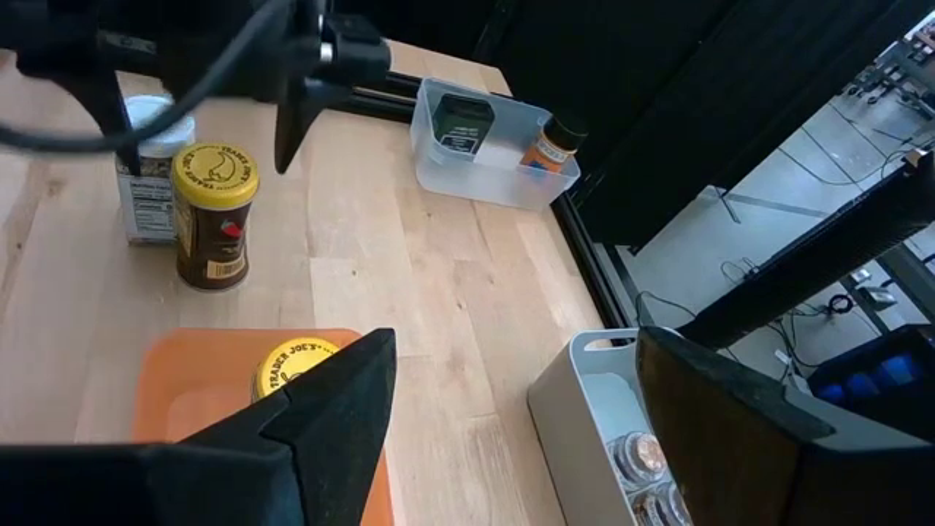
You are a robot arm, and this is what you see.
Question: To make the centring error on the yellow-lidded jar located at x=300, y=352 worse, should the camera be rotated left or right?
Answer: Right.

Question: Compared with the dark lid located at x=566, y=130, which side edge of the frame is the yellow-lidded jar farther from, right or left?
Answer: Right.

Question: If you rotated this photo by 180 degrees, would the yellow-lidded jar be the higher of the two, compared with the dark lid?
Answer: Yes.

Question: Would the dark lid need a longer hook than the yellow-lidded jar to pull it in to the camera?
Answer: Yes.

Question: At a constant speed, which of the yellow-lidded jar or the dark lid would the camera reach later if heading straight for it?
Answer: The dark lid.

